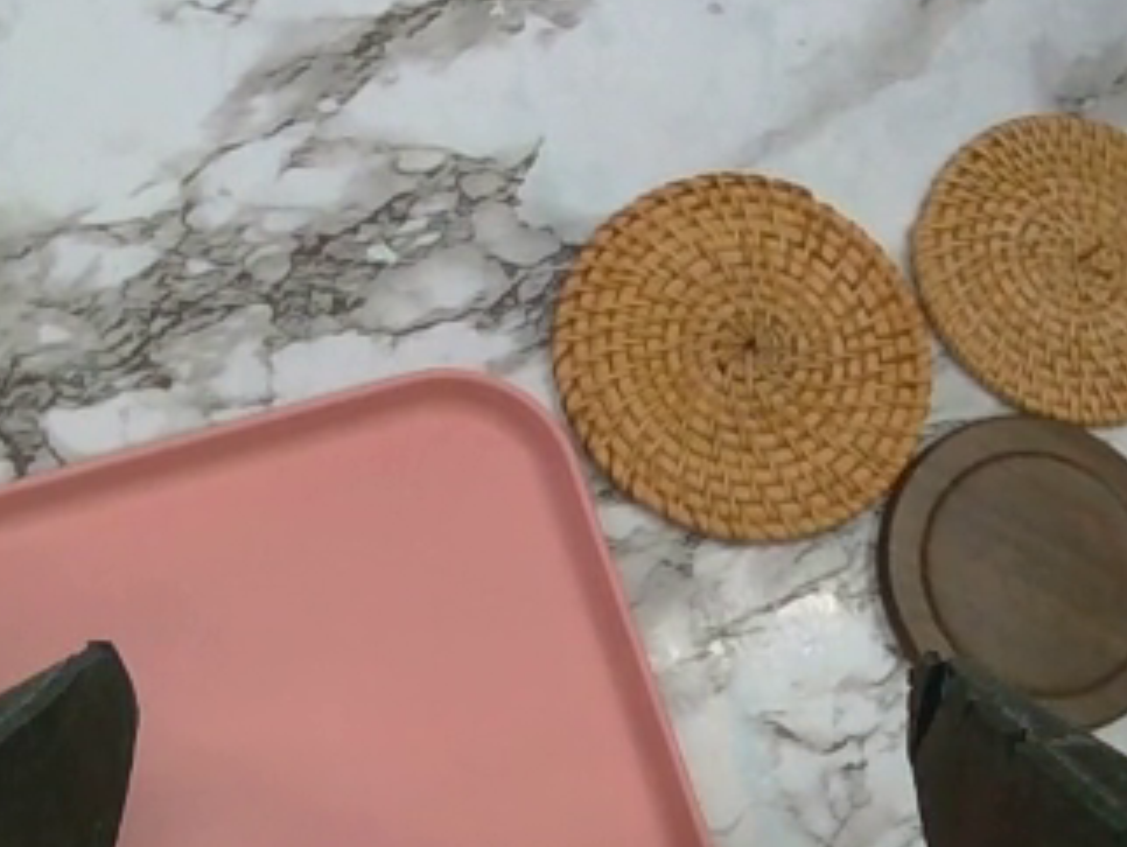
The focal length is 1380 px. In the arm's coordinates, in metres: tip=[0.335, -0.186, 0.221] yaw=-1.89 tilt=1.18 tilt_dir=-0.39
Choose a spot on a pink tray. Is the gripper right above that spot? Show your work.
Pink tray: pixel (414, 838)
Where the gripper would land: (420, 834)
Offset right in the picture ~ -0.002 m
Offset up in the picture ~ -0.002 m
Picture right, in the arm's axes = (cos(yaw), sin(yaw)) = (cos(-1.89), sin(-1.89)) = (-0.314, -0.949)
Picture up, in the arm's axes = (-sin(yaw), cos(yaw)) = (0.949, -0.314)
Move = offset right * picture right + offset up * picture up = -0.002 * (-0.314, -0.949) + (-0.002) * (0.949, -0.314) = (-0.001, 0.003) m
Target = tip + move = (0.335, -0.186) + (-0.001, 0.003) = (0.334, -0.183) m
Distance to move = sqrt((-0.001)**2 + 0.003**2) = 0.003 m
Lined up (within 0.02 m)? 0.003 < 0.02, so yes
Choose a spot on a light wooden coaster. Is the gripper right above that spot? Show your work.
Light wooden coaster: pixel (743, 355)
Where the gripper would land: (420, 834)
Offset right in the picture ~ 0.084 m
Offset up in the picture ~ 0.129 m
Picture right, in the arm's axes = (cos(yaw), sin(yaw)) = (cos(-1.89), sin(-1.89)) = (-0.314, -0.949)
Picture up, in the arm's axes = (-sin(yaw), cos(yaw)) = (0.949, -0.314)
Move = offset right * picture right + offset up * picture up = 0.084 * (-0.314, -0.949) + 0.129 * (0.949, -0.314) = (0.096, -0.120) m
Target = tip + move = (0.335, -0.186) + (0.096, -0.120) = (0.431, -0.306) m
Distance to move = sqrt(0.096**2 + (-0.120)**2) = 0.154 m
Lined up (within 0.02 m)? 0.154 >= 0.02, so no
